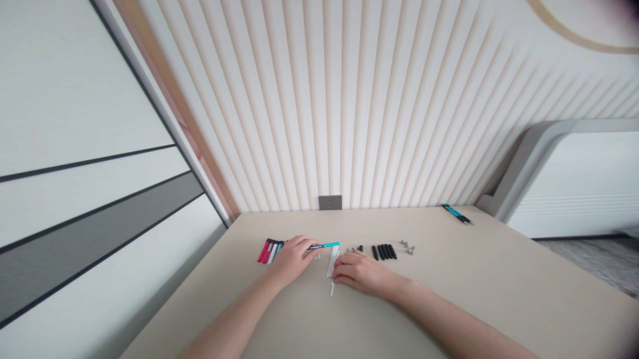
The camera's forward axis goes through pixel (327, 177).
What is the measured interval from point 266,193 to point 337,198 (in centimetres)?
26.0

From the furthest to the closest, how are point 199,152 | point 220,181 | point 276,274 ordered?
point 220,181, point 199,152, point 276,274

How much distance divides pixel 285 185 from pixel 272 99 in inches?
13.47

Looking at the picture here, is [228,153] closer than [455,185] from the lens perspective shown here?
Yes

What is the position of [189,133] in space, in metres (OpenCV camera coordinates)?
(-0.382, -0.160, 0.438)

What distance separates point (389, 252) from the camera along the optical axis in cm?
42.2

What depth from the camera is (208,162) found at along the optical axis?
1.625 ft

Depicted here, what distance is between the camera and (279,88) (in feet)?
1.26

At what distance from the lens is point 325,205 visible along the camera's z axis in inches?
24.15

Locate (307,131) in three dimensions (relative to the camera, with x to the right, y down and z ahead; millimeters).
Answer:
(-57, -171, 451)

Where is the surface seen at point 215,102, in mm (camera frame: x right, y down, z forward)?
(-281, -245, 394)

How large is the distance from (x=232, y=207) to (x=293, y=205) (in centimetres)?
23.6

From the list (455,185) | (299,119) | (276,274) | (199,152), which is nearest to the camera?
(276,274)

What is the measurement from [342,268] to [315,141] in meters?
0.42

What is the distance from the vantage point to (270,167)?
0.52m

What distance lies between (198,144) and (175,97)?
0.15 metres

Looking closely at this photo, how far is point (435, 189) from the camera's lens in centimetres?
60.2

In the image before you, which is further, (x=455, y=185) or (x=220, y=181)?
(x=455, y=185)

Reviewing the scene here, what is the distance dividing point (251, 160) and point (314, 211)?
0.34 m

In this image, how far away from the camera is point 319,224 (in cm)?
54.5

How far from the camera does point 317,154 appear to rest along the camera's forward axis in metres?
0.49

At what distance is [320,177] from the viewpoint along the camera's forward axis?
547mm

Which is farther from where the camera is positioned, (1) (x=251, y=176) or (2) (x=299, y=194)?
(2) (x=299, y=194)
